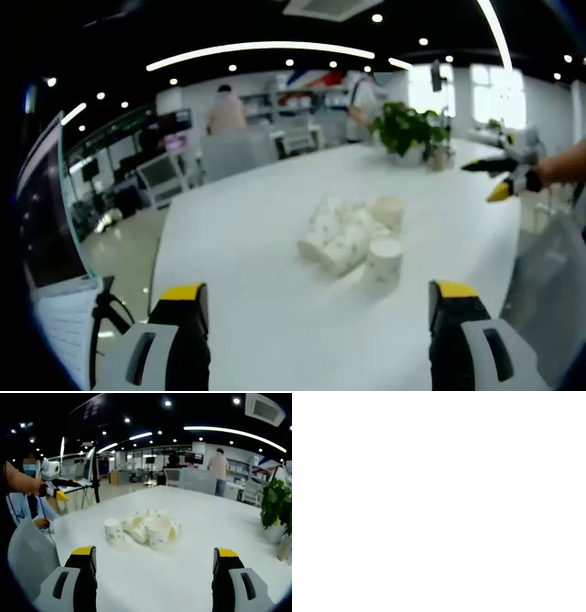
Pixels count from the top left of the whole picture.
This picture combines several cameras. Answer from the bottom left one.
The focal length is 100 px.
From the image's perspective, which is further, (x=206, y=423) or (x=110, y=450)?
(x=110, y=450)

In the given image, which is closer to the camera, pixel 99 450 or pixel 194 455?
pixel 194 455

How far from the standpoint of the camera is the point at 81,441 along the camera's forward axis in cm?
381.3

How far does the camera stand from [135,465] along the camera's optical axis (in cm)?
569.3

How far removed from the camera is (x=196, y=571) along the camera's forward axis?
198 millimetres

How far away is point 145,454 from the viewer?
216.24 inches

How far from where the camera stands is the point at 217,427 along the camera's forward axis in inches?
78.20

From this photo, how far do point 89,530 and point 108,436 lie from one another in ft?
17.697

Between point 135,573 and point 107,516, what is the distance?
35.1cm

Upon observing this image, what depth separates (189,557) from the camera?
0.249 metres

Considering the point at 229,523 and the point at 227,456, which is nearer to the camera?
the point at 229,523

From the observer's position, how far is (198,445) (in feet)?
13.416

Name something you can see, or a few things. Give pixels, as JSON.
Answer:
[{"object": "leafy green potted plant", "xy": [281, 506]}]

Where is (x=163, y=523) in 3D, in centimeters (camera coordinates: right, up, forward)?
(5.7, -7.0, 32.8)

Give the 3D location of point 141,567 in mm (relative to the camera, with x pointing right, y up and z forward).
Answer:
(-14, -172, 229)

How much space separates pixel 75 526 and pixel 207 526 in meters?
0.617

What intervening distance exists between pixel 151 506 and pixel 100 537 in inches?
14.51

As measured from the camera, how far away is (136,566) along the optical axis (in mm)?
234
